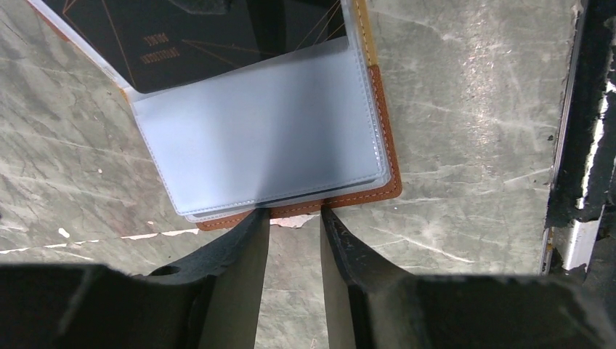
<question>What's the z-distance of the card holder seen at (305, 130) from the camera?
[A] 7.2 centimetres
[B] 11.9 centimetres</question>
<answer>B</answer>
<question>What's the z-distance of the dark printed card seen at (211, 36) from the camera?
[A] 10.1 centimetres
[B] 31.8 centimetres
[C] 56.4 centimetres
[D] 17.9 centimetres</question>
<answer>A</answer>
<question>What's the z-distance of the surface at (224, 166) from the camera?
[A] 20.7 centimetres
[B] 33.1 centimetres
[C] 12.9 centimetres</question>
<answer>C</answer>
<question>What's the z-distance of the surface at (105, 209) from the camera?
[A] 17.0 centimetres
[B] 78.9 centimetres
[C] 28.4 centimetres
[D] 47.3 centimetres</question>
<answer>A</answer>
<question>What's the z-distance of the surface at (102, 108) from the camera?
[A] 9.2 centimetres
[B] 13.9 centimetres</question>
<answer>B</answer>
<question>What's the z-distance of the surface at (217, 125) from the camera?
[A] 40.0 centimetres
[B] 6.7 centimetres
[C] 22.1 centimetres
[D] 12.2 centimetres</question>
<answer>D</answer>
